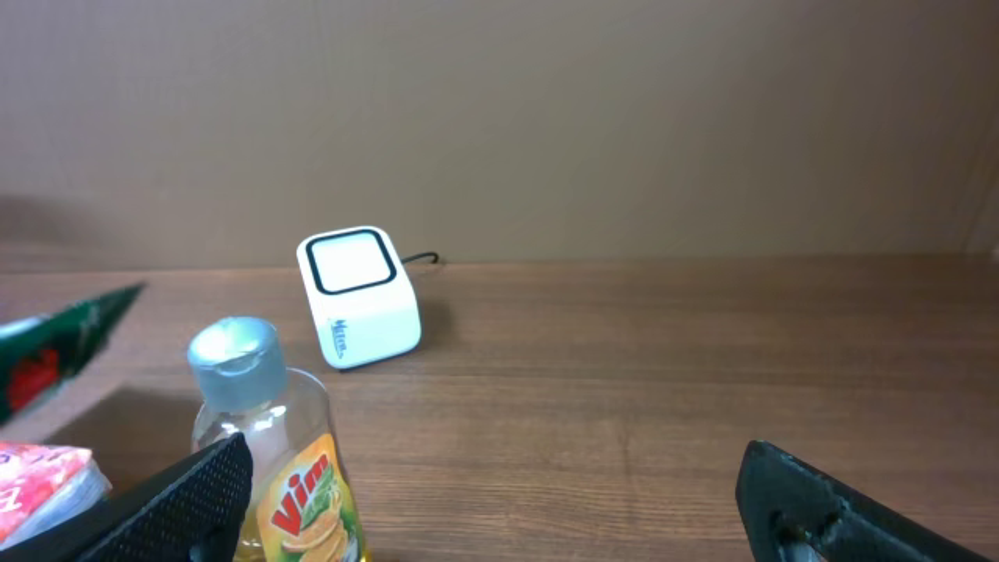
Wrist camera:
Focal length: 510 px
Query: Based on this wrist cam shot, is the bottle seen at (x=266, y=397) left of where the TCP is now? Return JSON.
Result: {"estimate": true}
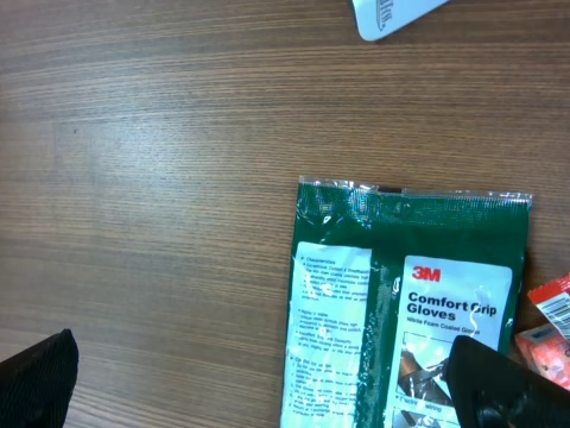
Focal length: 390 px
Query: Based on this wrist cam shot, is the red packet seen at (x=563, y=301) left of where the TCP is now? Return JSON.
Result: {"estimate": false}
